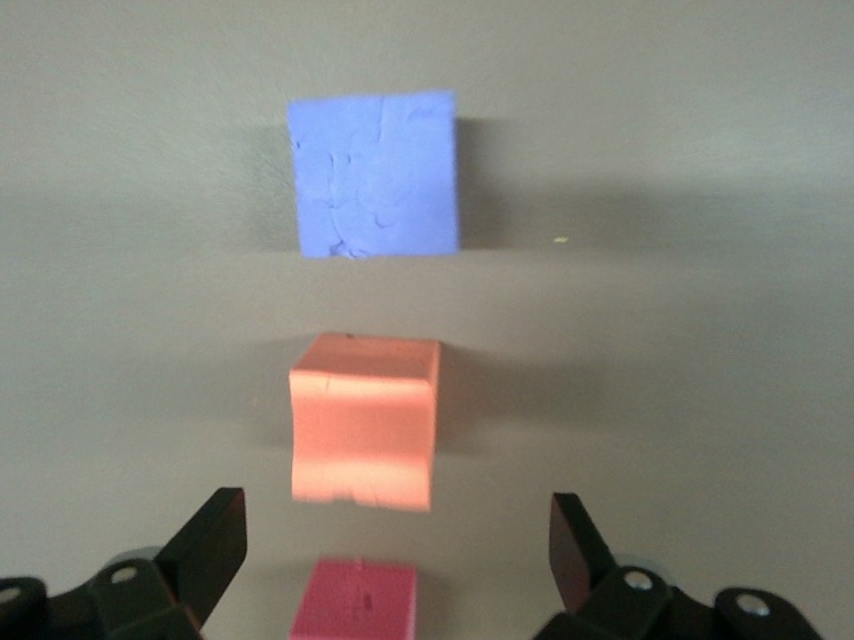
Input: How far away from the fingertips is the block at (375, 156)? Report lengths in centimeters. Leave out the unit.
Output: 12.7
